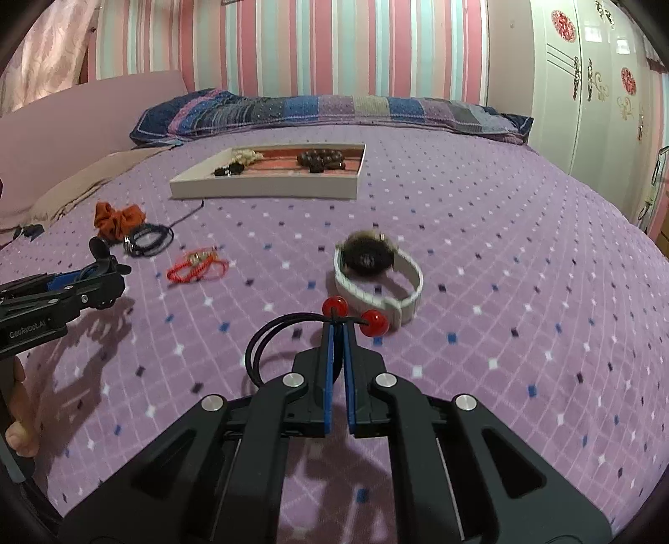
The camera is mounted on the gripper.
- nearer to lens (the white-strapped watch at [376, 272] / the white jewelry tray at [267, 188]): The white-strapped watch.
- measured depth of point [174, 338]: 0.162 m.
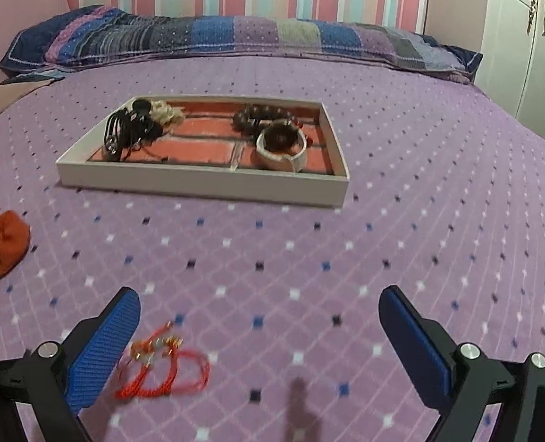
- nearer to lens (the purple diamond-patterned bedspread at [398, 262] / point [131, 365]): Point [131, 365].
- measured depth of the tray at [205, 186]: 0.283 m.
